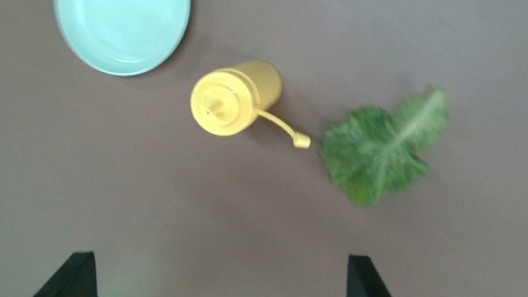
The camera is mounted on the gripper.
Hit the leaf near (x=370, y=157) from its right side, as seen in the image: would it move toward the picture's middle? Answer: yes
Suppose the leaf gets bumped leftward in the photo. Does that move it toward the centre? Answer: yes
